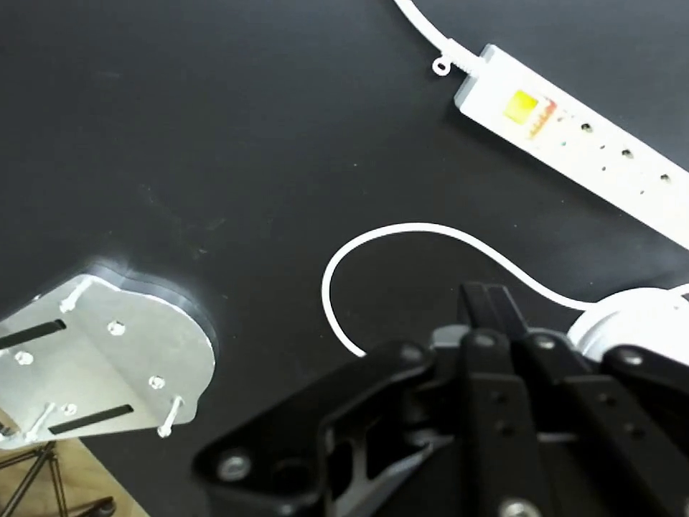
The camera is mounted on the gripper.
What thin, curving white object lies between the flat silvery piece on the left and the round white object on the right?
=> A white cable
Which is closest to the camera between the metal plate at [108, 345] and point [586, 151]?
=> Point [586, 151].
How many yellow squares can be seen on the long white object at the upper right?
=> One
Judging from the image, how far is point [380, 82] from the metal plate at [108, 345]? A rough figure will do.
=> 35 cm.
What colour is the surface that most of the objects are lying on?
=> Black
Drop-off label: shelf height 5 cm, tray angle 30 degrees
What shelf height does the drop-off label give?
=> The label gives a shelf height of 5 cm.
